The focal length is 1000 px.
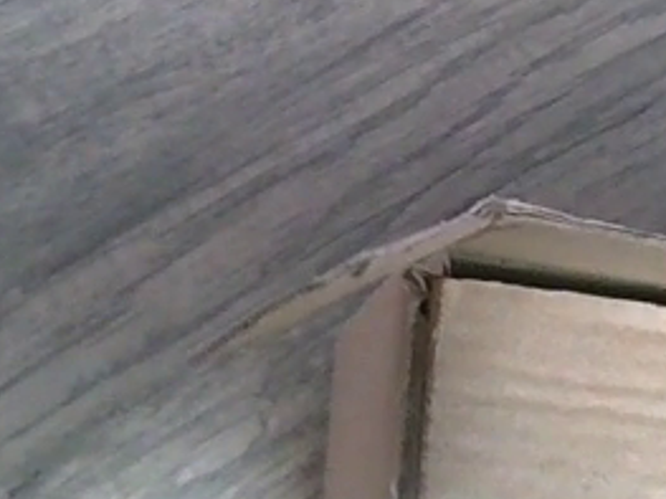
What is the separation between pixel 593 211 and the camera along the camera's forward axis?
9.74 inches

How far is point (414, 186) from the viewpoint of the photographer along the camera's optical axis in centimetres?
24.4

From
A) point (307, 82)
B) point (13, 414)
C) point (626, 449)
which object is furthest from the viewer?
point (307, 82)

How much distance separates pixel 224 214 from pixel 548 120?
0.09 metres

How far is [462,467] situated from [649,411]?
0.094 feet

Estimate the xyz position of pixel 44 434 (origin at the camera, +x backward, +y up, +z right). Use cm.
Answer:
(-22.5, -4.0, -6.4)

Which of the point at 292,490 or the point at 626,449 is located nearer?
the point at 626,449

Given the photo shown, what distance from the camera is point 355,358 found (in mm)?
207

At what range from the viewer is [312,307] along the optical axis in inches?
9.26

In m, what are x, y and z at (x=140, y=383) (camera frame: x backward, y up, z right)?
(-0.229, -0.030, -0.043)

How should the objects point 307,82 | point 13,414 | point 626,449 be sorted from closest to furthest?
point 626,449 < point 13,414 < point 307,82

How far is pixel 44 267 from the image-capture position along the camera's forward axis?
0.23 m

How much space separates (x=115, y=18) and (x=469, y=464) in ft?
0.51

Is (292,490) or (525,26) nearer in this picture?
(292,490)

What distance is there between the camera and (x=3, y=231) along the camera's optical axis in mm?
233

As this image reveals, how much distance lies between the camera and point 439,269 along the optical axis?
15.0 cm

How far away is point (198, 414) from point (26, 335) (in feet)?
0.14

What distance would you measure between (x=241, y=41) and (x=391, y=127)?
4.4cm

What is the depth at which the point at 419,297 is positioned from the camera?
14.9 cm

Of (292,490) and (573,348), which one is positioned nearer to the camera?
(573,348)

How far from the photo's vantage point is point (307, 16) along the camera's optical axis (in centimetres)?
25.0

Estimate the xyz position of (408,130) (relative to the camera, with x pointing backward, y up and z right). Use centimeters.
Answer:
(-24.7, 3.0, 1.9)
